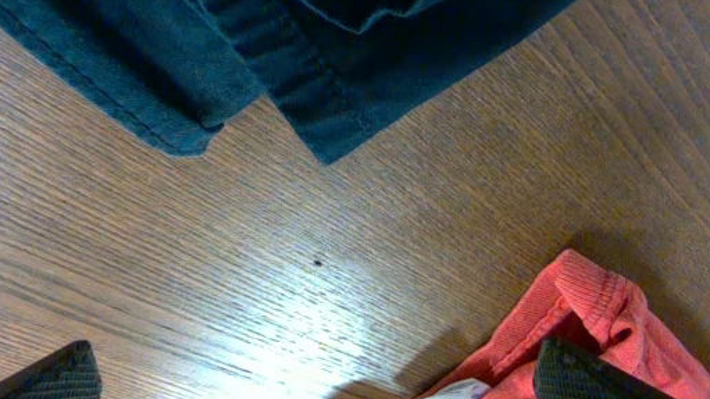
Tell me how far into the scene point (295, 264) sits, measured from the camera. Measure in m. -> 0.160 metres
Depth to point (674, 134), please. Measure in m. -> 0.166 metres
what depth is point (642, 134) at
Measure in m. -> 0.163 metres
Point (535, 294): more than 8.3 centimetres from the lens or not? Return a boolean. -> true
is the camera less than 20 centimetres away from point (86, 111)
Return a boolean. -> true
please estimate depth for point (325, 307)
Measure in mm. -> 174 millimetres
